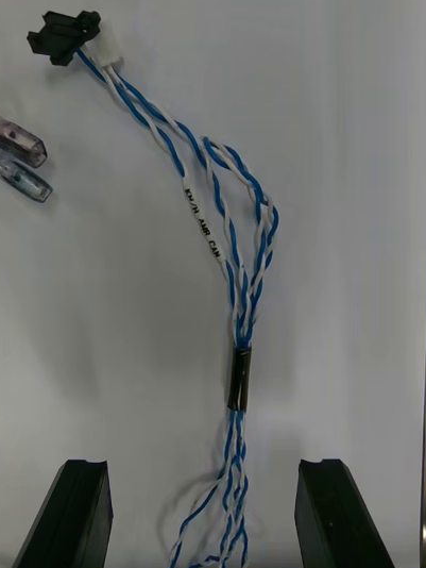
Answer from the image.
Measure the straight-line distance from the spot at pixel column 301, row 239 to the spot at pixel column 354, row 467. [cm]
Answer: 7.7 cm
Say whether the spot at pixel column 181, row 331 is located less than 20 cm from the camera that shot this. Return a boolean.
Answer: true
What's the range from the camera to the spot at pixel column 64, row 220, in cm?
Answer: 10.5 cm
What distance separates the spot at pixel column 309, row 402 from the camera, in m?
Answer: 0.126 m
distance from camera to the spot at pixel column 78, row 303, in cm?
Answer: 11.3 cm
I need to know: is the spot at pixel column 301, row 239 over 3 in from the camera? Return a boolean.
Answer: true
